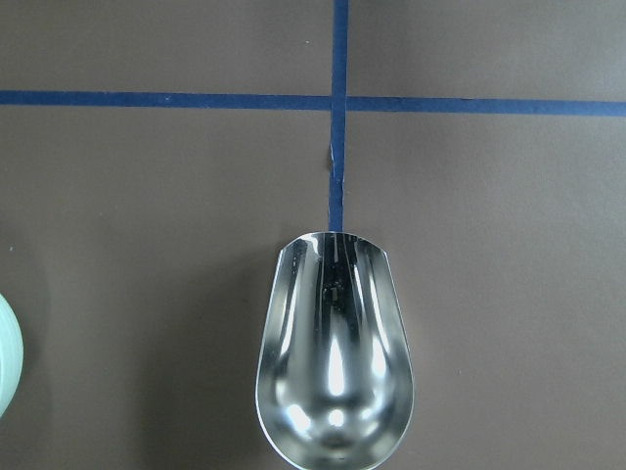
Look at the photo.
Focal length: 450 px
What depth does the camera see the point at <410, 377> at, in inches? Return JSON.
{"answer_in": 11.4}
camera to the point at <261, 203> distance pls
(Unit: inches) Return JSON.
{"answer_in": 12.4}
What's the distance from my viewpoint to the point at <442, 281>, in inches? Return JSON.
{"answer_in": 12.5}
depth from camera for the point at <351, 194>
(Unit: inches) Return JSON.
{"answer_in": 12.4}
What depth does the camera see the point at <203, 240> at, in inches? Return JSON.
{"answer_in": 12.4}
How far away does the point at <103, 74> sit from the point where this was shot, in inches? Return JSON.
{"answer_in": 12.3}
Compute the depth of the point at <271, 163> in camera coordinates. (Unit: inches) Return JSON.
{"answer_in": 12.4}
